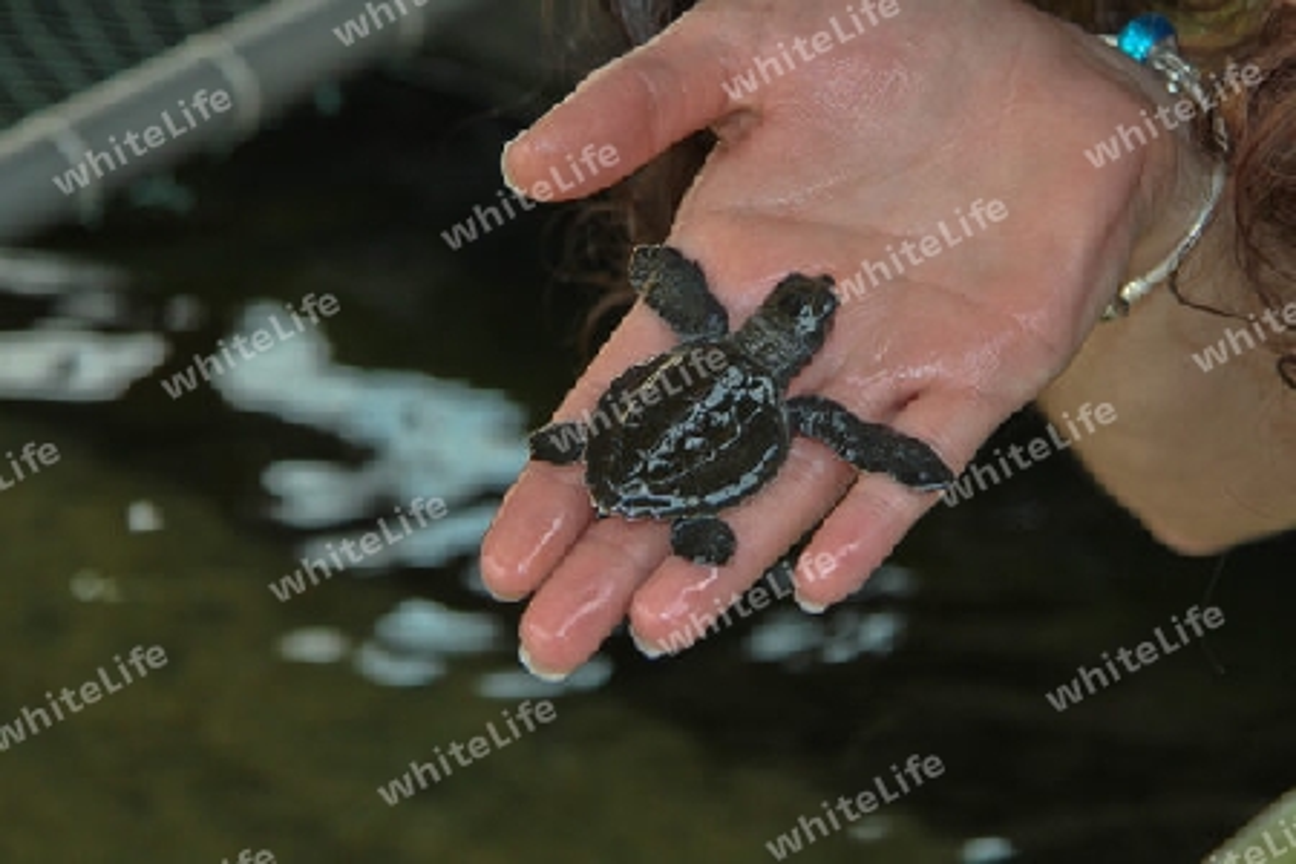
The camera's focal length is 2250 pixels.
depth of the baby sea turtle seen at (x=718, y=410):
50.0 cm
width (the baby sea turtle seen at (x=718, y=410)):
8.6 cm
